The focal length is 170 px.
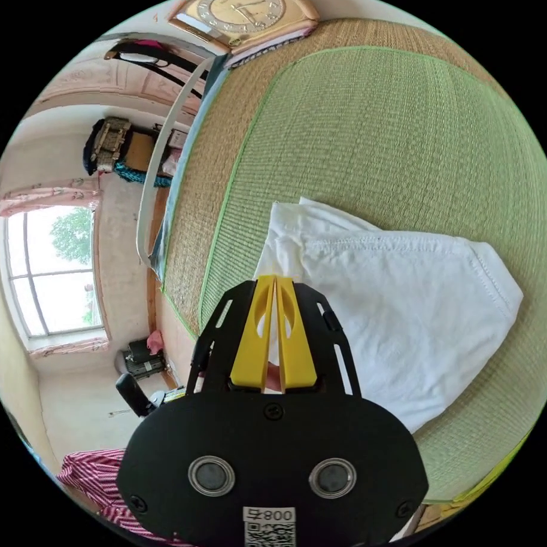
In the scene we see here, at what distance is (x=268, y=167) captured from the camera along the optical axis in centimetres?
25.2

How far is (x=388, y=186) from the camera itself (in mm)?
151

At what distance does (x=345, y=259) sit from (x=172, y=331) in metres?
2.976

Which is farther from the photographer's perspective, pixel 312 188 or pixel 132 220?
pixel 132 220

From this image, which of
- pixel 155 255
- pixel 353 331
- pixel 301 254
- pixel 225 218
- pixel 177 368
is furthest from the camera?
pixel 177 368

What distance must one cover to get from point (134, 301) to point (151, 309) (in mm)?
400

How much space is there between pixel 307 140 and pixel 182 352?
280.9 cm

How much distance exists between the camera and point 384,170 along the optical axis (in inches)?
5.94

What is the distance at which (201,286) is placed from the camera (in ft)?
1.268

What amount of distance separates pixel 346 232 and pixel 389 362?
15.8cm

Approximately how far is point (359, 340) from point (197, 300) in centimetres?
37.5

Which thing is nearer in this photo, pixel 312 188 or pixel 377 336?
pixel 377 336

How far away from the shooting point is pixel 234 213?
30.5 cm

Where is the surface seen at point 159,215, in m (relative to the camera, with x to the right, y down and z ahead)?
(-1.841, -0.960, 2.269)

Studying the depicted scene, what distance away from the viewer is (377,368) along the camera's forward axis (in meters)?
0.155

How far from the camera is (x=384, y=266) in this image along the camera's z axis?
154 millimetres

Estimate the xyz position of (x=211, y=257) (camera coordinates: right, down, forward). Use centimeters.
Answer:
(-13.7, -3.7, 35.6)

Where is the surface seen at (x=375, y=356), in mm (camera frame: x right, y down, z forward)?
(118, 95, 158)

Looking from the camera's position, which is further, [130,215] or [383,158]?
[130,215]

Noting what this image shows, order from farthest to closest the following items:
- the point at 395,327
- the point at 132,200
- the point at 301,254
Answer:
the point at 132,200 → the point at 301,254 → the point at 395,327

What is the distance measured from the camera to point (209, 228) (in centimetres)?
36.0

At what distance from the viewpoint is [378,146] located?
0.148 metres

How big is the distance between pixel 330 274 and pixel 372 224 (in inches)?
2.97
